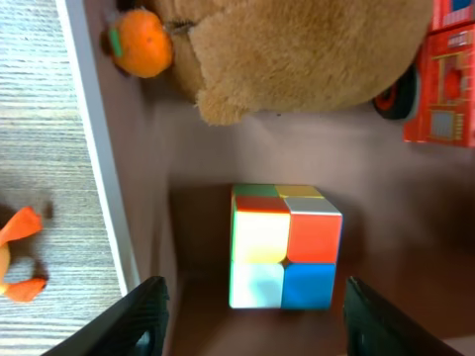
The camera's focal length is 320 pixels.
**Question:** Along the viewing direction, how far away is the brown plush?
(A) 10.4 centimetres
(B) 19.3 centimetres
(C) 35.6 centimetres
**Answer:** A

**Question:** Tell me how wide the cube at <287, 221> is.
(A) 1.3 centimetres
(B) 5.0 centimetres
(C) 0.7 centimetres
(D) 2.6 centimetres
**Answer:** B

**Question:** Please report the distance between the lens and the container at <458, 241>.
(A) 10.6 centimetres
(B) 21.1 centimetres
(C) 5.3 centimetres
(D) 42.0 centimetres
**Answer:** B

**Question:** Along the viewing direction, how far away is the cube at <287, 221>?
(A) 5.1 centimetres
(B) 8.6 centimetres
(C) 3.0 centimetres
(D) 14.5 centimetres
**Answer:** D

